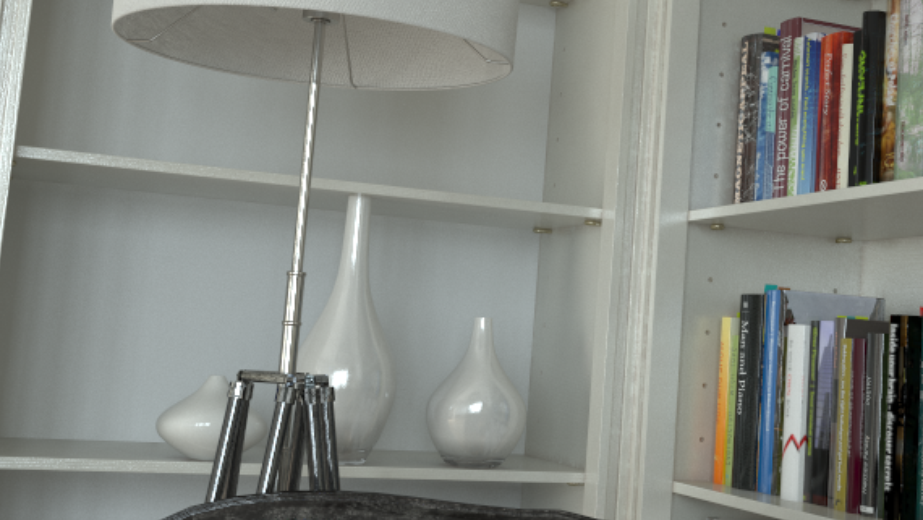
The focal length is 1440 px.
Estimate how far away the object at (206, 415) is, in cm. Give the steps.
Opposite edges: (188, 457), (261, 402)
Physical span: about 12.9 cm
Span in pixels = sqrt((261 - 188)^2 + (457 - 402)^2) = 91 px
Depth = focal length * physical span / span in pixels = 1440 * 12.9 / 91 = 204.1 cm
